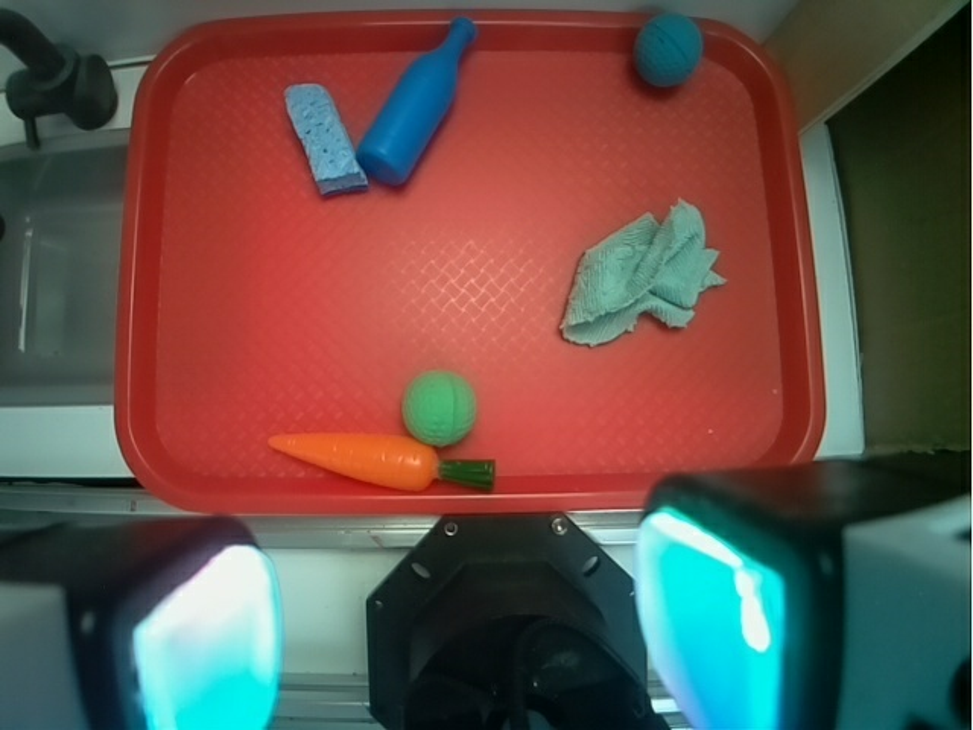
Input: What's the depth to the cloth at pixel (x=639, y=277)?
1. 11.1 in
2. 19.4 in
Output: 1.
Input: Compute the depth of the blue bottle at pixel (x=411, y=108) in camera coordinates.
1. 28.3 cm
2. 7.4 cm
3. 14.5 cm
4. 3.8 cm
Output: 1.
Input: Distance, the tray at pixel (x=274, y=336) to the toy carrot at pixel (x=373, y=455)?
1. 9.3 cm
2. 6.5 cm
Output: 1.
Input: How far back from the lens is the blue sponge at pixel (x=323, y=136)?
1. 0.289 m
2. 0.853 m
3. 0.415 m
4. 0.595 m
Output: 1.
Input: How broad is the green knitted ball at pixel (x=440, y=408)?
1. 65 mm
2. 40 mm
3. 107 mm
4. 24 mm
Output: 2.
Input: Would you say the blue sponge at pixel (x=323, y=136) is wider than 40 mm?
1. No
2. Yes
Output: 1.
